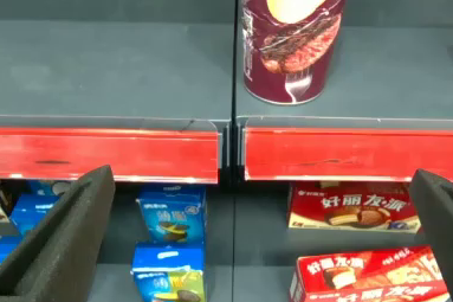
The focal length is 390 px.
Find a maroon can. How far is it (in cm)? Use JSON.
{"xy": [292, 7], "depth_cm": 23.8}
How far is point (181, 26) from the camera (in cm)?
37.2
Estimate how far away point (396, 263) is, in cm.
52.7
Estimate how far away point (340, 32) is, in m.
0.358
